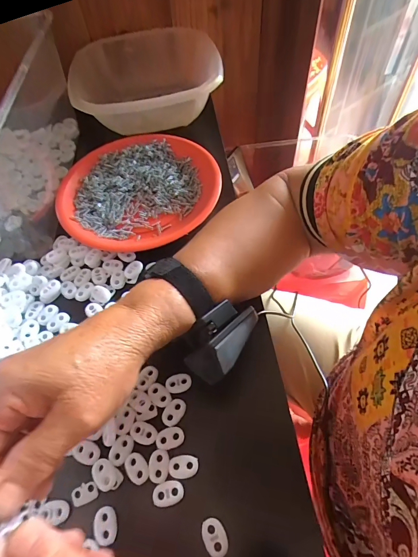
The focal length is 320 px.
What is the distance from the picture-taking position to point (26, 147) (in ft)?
1.535

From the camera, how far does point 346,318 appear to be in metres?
0.489

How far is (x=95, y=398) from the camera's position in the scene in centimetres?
18.2

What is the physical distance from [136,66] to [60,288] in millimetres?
338

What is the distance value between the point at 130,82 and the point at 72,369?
0.461 m

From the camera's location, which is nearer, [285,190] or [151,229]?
[285,190]

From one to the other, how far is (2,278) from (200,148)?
27.5 centimetres

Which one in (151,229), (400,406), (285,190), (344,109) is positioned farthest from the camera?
(344,109)

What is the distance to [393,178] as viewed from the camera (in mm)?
219

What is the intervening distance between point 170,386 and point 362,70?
76.7cm

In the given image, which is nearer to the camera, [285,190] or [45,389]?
[45,389]

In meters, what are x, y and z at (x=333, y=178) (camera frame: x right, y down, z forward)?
(0.100, -0.080, 0.259)

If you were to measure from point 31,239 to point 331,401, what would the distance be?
14.77 inches

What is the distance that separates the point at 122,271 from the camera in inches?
13.70

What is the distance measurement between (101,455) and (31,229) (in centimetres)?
23.0

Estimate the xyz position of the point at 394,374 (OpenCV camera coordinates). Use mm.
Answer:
(131, 67, 228)

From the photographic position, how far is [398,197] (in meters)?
0.218

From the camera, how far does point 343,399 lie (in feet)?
1.067

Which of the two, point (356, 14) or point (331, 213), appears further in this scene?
point (356, 14)

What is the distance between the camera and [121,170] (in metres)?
0.416

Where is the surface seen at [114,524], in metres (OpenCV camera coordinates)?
(-0.068, 0.177, 0.233)

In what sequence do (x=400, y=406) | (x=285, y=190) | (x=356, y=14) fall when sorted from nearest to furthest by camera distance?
(x=400, y=406) → (x=285, y=190) → (x=356, y=14)

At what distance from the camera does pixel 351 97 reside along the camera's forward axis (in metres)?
0.730
